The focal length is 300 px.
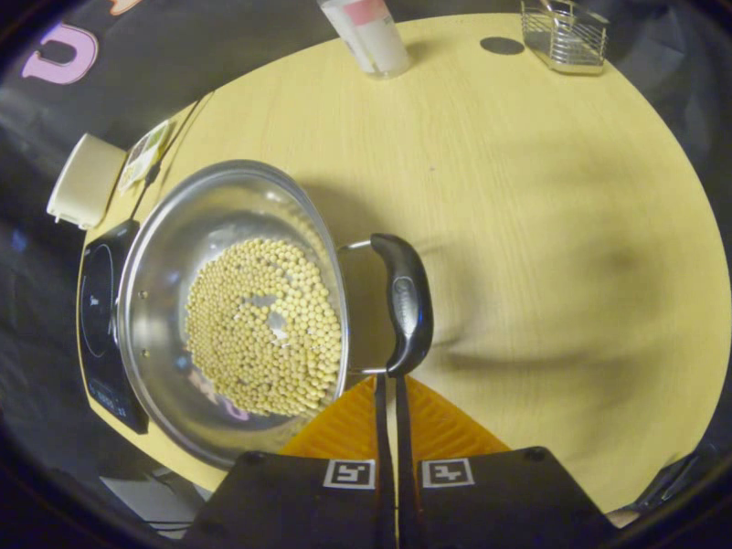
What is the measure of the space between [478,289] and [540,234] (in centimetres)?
6.4

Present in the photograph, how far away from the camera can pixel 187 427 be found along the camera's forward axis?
195 millimetres

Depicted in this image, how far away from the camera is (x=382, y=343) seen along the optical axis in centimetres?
20.6

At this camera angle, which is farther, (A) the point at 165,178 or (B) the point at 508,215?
(A) the point at 165,178

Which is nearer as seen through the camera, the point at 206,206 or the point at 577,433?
the point at 577,433

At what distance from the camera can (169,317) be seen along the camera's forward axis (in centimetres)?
26.7

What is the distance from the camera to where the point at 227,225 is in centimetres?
25.7

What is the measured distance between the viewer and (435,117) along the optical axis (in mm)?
227

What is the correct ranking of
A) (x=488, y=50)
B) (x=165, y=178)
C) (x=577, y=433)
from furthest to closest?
(x=165, y=178) → (x=488, y=50) → (x=577, y=433)

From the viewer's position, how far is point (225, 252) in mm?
273

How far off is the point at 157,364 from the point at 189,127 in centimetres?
45.0

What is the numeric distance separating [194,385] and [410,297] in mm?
262

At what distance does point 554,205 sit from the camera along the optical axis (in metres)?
0.177

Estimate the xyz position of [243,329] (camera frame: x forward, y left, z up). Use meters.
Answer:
(0.254, 0.115, -0.059)

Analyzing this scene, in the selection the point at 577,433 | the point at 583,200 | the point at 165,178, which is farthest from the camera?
the point at 165,178

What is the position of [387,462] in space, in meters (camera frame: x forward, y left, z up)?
(0.074, -0.005, -0.067)

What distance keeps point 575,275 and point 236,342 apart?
29.0 cm

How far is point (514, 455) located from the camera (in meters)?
0.062

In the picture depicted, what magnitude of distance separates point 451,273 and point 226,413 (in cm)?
25.4

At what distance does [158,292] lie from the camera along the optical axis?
257mm

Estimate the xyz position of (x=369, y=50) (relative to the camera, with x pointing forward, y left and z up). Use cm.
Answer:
(21.3, 0.2, 25.6)

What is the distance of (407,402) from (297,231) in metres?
0.175

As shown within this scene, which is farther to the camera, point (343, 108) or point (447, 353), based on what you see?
point (343, 108)
